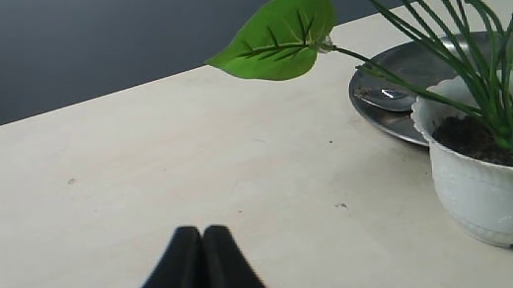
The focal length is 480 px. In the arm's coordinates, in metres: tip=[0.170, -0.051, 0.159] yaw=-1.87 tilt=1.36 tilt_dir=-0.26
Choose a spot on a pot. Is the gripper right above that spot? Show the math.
Pot: at (474, 184)
Spot straight below the gripper: below the picture
Gap right in the picture ≈ 0.164 m
Gap up in the picture ≈ 0.176 m
Picture right, in the arm's axes = (cos(yaw), sin(yaw)) = (cos(-1.87), sin(-1.87)) = (-0.295, -0.956)
Picture up, in the arm's axes = (-sin(yaw), cos(yaw)) = (0.956, -0.295)
Move = gap right × picture right + gap up × picture up = 0.164 × (-0.295, -0.956) + 0.176 × (0.956, -0.295) = (0.120, -0.209) m
New position = tip + move = (0.170, -0.051) + (0.120, -0.209) = (0.290, -0.260) m
Distance to move = √(0.120² + (-0.209)²) = 0.241 m
Lined up (within 0.02 m)? 0.241 ≥ 0.02, so no
